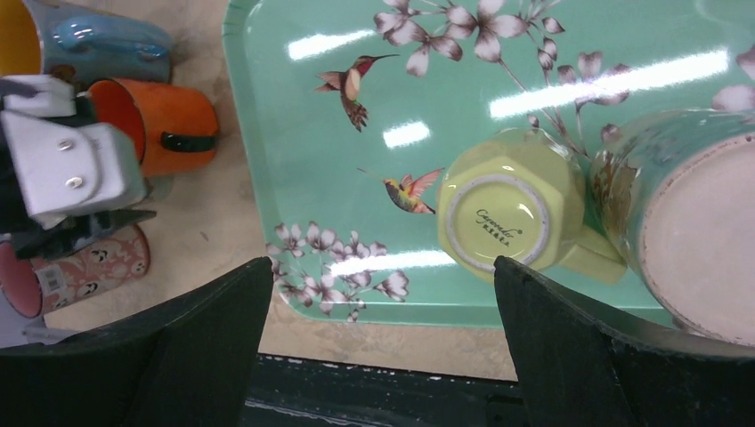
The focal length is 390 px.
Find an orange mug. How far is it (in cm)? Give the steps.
Position in the image: (161, 113)
Opposite edges: (153, 83), (153, 175)
Size in the image = 175 - 83 = 92 px
Real size ≈ 8.2 cm
Depth = focal length · real size / size in the image = 390 · 8.2 / 92 = 34.8 cm
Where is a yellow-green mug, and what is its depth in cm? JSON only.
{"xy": [512, 186], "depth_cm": 17.4}
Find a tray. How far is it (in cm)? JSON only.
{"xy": [609, 61], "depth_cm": 24.1}
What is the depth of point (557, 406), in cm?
9.5
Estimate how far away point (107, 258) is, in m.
0.44
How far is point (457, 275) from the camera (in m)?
0.32
